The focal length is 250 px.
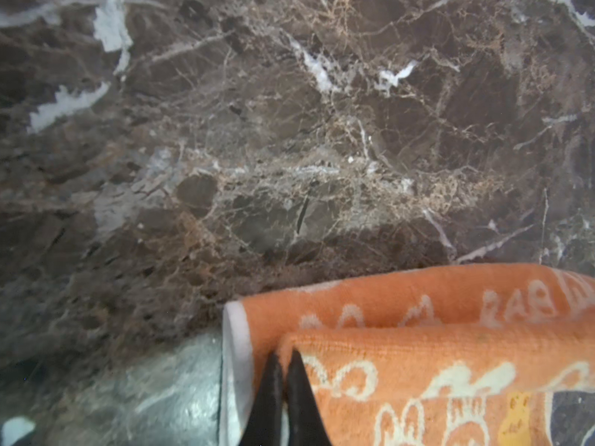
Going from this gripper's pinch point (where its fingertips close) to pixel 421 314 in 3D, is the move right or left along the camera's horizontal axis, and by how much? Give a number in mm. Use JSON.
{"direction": "right", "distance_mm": 69}

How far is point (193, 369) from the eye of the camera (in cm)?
10.8

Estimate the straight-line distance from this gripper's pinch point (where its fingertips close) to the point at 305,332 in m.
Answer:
0.01

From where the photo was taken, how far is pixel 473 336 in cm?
12.3

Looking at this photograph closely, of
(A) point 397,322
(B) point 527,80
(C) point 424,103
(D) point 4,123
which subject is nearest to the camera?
(D) point 4,123

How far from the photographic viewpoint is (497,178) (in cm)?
18.1

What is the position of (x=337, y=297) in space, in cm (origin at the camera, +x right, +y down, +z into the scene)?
(1.8, 3.2, 11.6)

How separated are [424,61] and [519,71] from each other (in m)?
0.09

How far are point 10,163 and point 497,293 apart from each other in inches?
9.17

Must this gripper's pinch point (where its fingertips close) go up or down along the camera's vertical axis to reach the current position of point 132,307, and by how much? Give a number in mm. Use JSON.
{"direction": "up", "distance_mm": 19}

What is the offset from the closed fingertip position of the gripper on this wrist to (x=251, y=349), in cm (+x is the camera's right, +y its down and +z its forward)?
(-1.1, -0.7, -0.2)

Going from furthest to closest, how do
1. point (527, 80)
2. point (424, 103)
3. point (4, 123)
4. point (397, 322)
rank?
point (527, 80)
point (424, 103)
point (397, 322)
point (4, 123)

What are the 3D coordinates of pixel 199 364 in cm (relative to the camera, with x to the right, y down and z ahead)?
(-4.4, 5.9, 10.8)

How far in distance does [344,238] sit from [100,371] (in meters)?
0.12

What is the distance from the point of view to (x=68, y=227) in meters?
0.09

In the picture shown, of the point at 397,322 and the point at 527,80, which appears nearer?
the point at 397,322

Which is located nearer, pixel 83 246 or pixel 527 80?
pixel 83 246

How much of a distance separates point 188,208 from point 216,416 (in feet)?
0.29

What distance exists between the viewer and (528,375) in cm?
13.5

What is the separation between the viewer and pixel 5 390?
0.269ft

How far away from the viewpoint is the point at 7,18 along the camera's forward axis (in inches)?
3.01

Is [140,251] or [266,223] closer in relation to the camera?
[140,251]

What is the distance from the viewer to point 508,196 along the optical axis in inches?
7.34

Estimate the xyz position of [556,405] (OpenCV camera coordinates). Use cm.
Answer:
(22.4, 14.8, 23.3)

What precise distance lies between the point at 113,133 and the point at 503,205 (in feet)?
0.77

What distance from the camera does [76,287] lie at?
0.09 m

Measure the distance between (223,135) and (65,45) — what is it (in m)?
0.06
